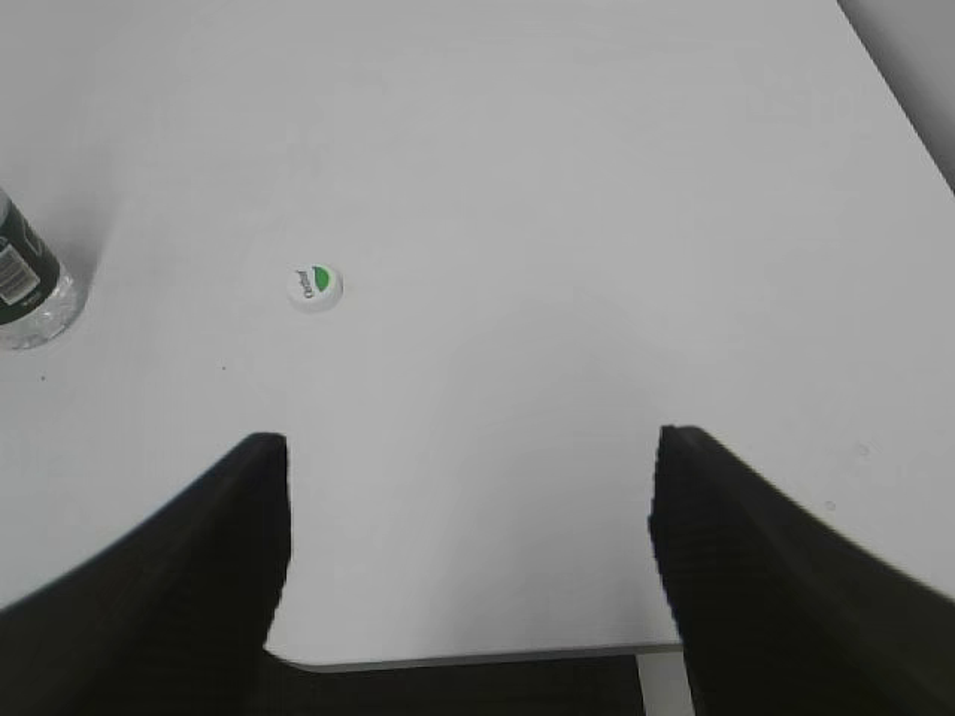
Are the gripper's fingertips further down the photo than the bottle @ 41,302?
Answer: Yes.
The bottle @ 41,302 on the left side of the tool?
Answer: Yes.
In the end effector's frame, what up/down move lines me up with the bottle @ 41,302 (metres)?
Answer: 0.077 metres down.
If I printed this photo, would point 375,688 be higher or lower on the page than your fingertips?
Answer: Lower.
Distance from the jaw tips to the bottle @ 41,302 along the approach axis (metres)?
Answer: 0.276 metres.
